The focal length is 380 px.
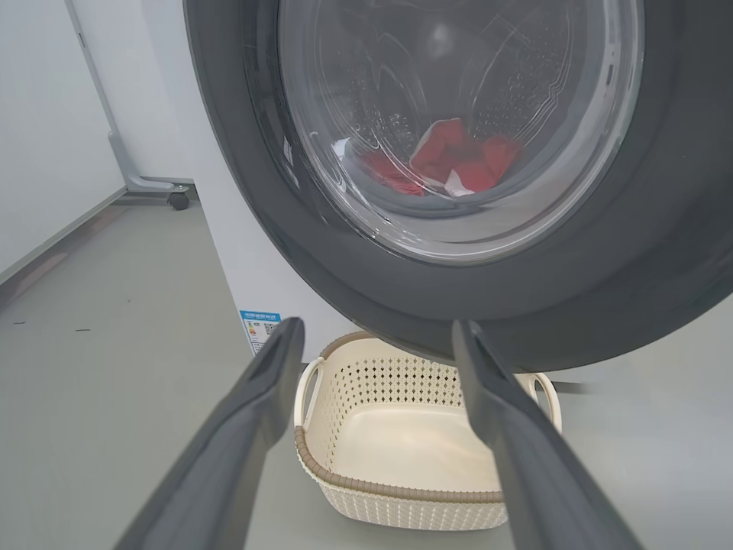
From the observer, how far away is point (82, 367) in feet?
2.353

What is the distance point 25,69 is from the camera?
2.747 ft

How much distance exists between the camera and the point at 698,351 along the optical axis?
56.3 cm

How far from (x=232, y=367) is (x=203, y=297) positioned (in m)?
0.229

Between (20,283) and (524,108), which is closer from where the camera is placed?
(524,108)

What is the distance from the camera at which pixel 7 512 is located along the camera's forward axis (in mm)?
515

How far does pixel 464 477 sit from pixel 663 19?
503 millimetres

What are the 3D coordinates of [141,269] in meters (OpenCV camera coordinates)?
(-0.553, -0.013, 0.938)

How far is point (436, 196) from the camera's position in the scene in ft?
1.326

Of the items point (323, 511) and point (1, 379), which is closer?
point (323, 511)

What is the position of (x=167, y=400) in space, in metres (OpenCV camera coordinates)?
(-0.329, 0.210, 0.632)

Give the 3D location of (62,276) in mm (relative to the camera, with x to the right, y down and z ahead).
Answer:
(-770, 4, 961)

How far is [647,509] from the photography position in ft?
1.353

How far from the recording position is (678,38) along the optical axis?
23.8 centimetres

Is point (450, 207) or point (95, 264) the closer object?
point (450, 207)

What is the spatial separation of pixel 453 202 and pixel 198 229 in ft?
2.800

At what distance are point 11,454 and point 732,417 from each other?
1.080 meters

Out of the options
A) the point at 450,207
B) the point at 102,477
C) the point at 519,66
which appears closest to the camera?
the point at 519,66

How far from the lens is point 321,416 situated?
1.574ft

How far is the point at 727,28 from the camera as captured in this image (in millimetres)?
218

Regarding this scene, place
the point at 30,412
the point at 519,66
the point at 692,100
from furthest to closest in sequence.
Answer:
the point at 30,412 > the point at 519,66 > the point at 692,100

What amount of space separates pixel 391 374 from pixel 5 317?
3.045 ft

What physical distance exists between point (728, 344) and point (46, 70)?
1.524m
